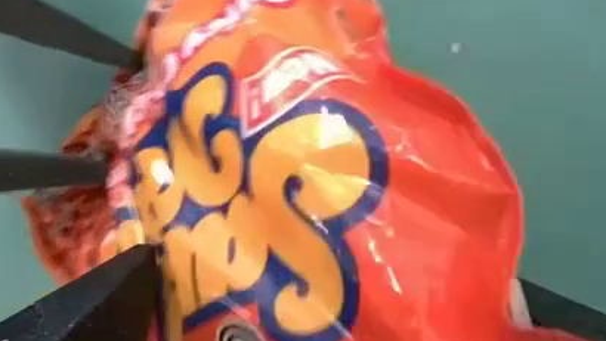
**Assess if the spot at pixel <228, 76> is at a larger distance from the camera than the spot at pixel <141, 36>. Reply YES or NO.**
NO.

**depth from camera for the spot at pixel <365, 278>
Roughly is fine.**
Close to 7 centimetres.

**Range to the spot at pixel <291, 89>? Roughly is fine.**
The spot at pixel <291, 89> sits about 9 centimetres away.

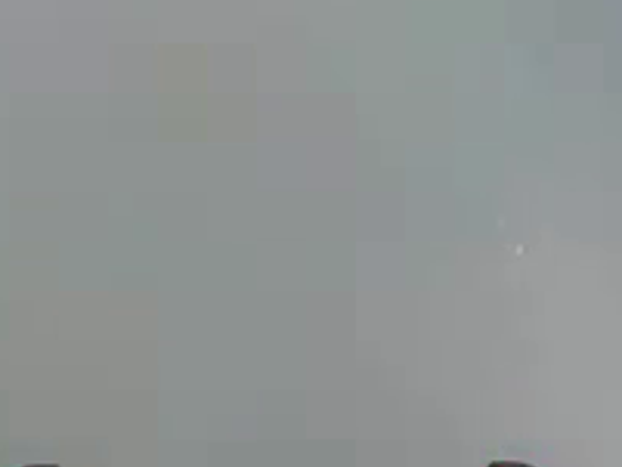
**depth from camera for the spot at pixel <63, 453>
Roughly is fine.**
Close to 20 centimetres.

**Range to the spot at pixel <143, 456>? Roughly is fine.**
The spot at pixel <143, 456> sits about 20 centimetres away.

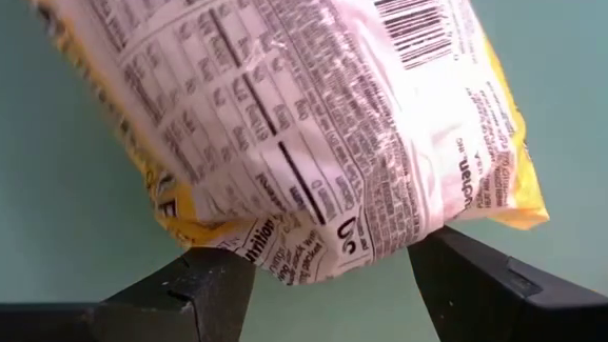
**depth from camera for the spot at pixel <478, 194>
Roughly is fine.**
Close to 8 centimetres.

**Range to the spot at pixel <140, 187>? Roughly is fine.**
The spot at pixel <140, 187> sits about 11 centimetres away.

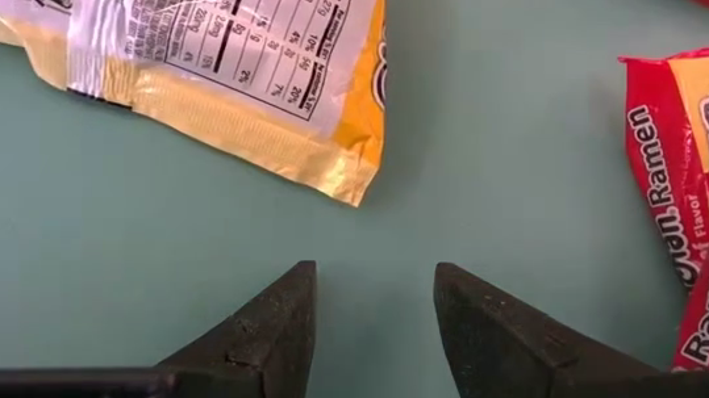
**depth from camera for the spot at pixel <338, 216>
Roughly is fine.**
Close to 12 centimetres.

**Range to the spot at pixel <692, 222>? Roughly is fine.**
The spot at pixel <692, 222> sits about 15 centimetres away.

